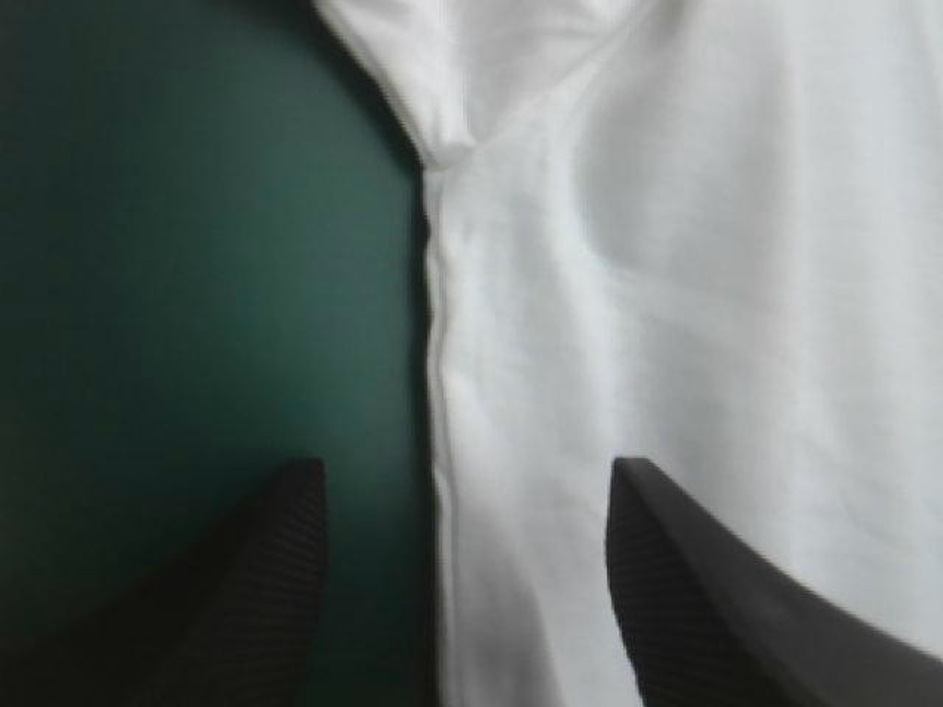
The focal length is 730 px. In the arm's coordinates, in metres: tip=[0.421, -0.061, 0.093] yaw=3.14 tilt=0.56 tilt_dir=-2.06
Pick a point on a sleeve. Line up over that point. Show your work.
Sleeve: at (486, 61)
Spot straight below the gripper: (450, 497)
Error right in the picture ≈ 0.011 m
Error up in the picture ≈ 0.087 m
Picture right, in the arm's axes = (cos(yaw), sin(yaw)) = (cos(3.14), sin(3.14)) = (-1.000, 0.002)
Picture up, in the arm's axes = (-sin(yaw), cos(yaw)) = (-0.002, -1.000)
Move = error right * picture right + error up * picture up = 0.011 * (-1.000, 0.002) + 0.087 * (-0.002, -1.000) = (-0.011, -0.087) m
Target = tip + move = (0.421, -0.061) + (-0.011, -0.087) = (0.410, -0.148) m
Distance to move = sqrt((-0.011)^2 + (-0.087)^2) = 0.088 m
Lined up to begin with (within 0.02 m)? 0.088 >= 0.02, so no
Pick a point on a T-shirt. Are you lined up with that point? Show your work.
T-shirt: at (707, 265)
Spot straight below the gripper: (450, 497)
Error right in the picture ≈ 0.060 m
Error up in the picture ≈ 0.045 m
Picture right, in the arm's axes = (cos(yaw), sin(yaw)) = (cos(3.14), sin(3.14)) = (-1.000, 0.002)
Picture up, in the arm's axes = (-sin(yaw), cos(yaw)) = (-0.002, -1.000)
Move = error right * picture right + error up * picture up = 0.060 * (-1.000, 0.002) + 0.045 * (-0.002, -1.000) = (-0.060, -0.045) m
Target = tip + move = (0.421, -0.061) + (-0.060, -0.045) = (0.361, -0.106) m
Distance to move = sqrt((-0.060)^2 + (-0.045)^2) = 0.075 m
Lined up (within 0.02 m)? 0.075 >= 0.02, so no
